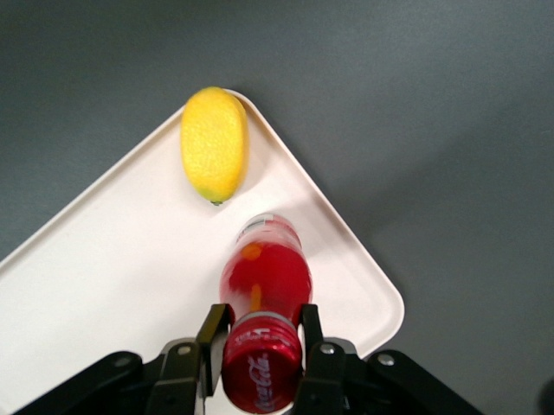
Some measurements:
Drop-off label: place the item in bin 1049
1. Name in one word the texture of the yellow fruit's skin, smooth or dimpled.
dimpled
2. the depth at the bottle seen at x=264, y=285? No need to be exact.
Approximately 154 millimeters.
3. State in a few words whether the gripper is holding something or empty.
holding something
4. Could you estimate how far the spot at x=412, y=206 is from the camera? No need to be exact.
About 285 millimeters.
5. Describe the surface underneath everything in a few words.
plain dark grey surface
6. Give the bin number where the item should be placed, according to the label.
bin 1049
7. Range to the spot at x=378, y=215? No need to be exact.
Looks like 285 millimeters.
